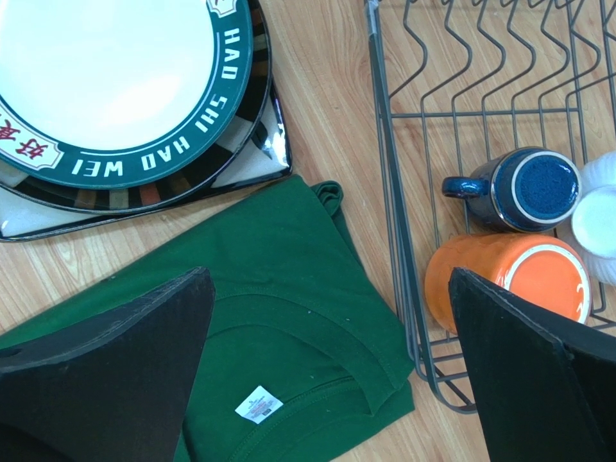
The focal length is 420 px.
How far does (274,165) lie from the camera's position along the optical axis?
324 millimetres

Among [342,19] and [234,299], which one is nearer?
[234,299]

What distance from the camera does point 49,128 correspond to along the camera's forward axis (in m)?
0.28

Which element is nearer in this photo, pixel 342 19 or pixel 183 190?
pixel 183 190

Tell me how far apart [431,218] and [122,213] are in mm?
249

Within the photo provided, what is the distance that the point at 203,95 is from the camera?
30.2cm

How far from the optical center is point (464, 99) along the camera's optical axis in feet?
1.23

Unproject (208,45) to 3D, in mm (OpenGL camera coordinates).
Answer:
(-72, 135, -305)

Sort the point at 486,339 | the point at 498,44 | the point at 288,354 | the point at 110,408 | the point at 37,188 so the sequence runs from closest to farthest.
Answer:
1. the point at 110,408
2. the point at 486,339
3. the point at 37,188
4. the point at 288,354
5. the point at 498,44

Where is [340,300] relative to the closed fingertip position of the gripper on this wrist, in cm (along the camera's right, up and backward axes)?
(1.7, -3.7, -17.0)

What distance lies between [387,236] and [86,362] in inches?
11.20

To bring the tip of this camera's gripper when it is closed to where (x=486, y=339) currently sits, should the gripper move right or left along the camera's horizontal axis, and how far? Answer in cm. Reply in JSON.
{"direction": "right", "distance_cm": 4.1}

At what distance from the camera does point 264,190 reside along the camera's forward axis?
32.4 centimetres

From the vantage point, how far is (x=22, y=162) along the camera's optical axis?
27.0cm

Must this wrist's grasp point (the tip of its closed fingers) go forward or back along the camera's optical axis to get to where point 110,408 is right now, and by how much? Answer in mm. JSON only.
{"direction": "back", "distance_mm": 64}

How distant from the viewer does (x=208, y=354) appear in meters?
0.30

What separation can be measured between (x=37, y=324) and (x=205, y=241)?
0.392ft

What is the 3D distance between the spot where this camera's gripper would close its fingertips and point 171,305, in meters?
0.06

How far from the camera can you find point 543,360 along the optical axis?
8.1 centimetres

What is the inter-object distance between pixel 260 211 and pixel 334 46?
0.16 m

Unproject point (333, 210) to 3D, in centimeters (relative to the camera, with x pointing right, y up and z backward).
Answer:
(2.0, 1.6, -32.4)

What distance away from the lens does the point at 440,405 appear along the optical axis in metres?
0.36

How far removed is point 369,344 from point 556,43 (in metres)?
0.34

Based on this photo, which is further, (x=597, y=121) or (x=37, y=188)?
(x=597, y=121)

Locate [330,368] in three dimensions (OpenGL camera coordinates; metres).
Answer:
(0.018, -0.107, -0.320)

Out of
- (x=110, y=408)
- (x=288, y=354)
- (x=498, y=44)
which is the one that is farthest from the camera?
(x=498, y=44)

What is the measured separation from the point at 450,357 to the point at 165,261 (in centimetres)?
24.3
